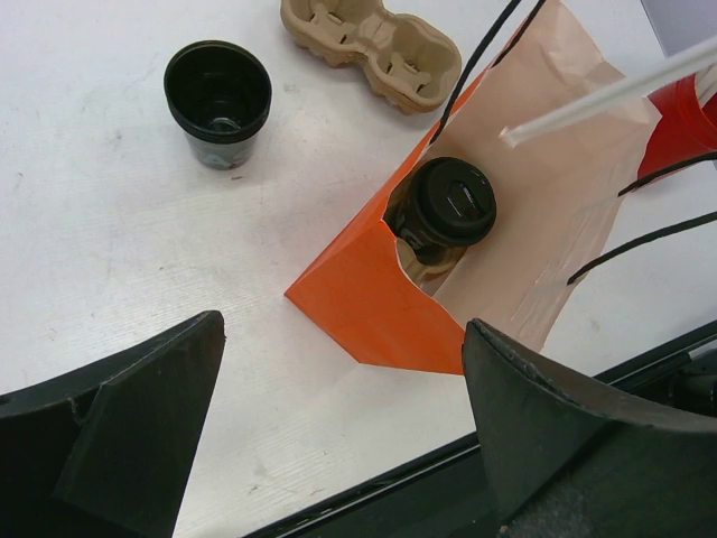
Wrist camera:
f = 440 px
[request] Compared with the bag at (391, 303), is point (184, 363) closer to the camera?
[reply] Yep.
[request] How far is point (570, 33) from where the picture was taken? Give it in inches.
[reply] 11.3 inches.
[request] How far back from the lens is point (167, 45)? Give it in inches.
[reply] 19.1 inches.
